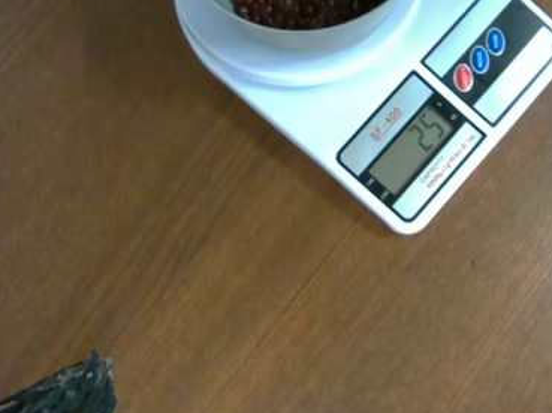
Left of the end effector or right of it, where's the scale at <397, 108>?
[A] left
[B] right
[B] right
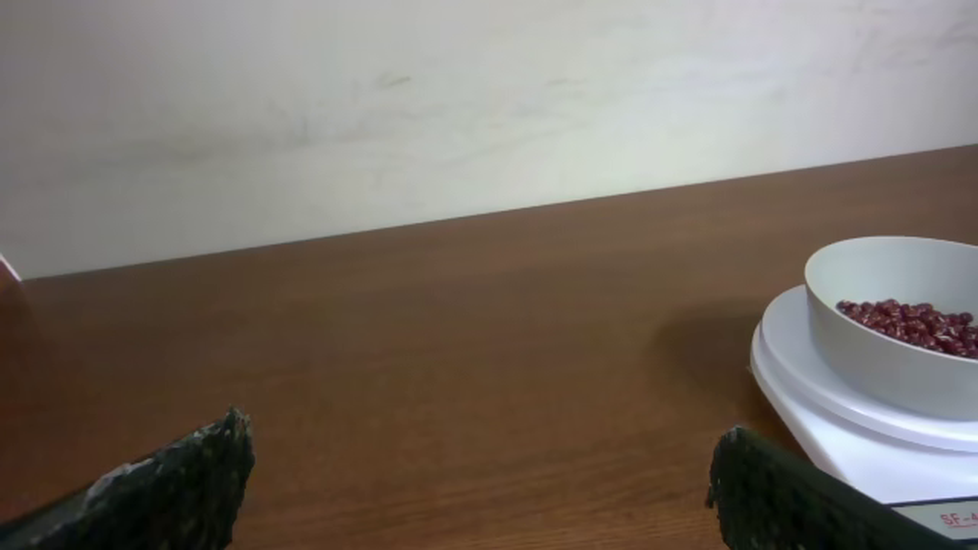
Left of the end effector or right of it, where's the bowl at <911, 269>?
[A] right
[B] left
[A] right
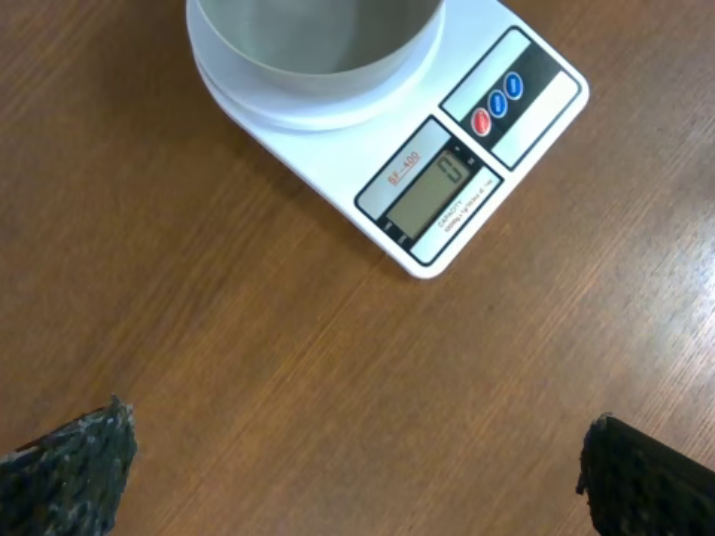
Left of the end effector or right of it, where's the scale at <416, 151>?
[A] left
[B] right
[B] right
